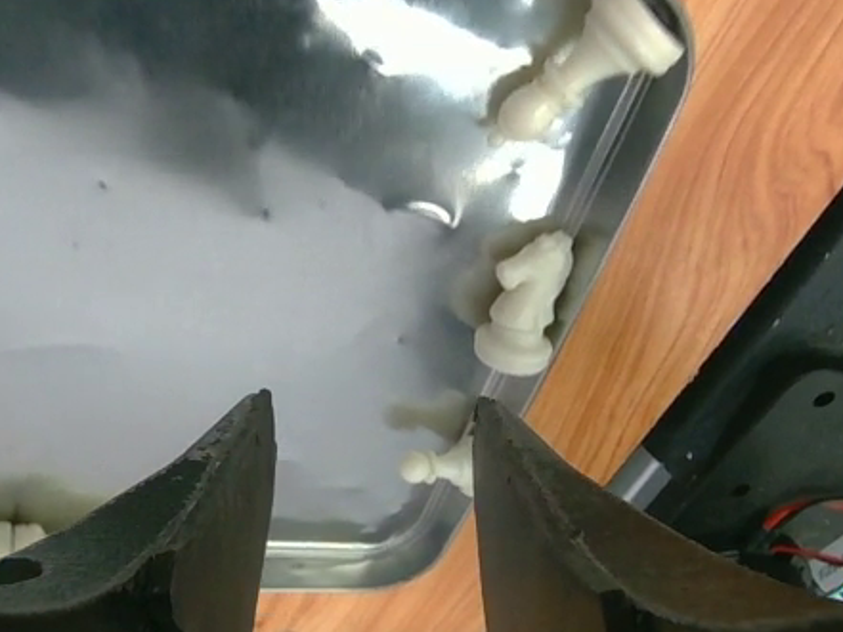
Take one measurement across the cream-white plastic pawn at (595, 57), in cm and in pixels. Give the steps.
True size ≈ 3.7 cm
Edge pixels: (498, 142), (650, 11)
Apparent size = √((650 − 498)² + (142 − 11)²) = 201 px
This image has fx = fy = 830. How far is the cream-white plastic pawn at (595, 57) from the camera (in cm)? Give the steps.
Depth = focal length × true size ÷ apparent size = 830 × 3.7 ÷ 201 = 15.3 cm
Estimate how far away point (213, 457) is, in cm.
10.9
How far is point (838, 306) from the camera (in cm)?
21.7
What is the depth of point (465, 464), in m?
0.220
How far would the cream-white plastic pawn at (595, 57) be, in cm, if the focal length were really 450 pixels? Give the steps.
Depth = focal length × true size ÷ apparent size = 450 × 3.7 ÷ 201 = 8.3 cm
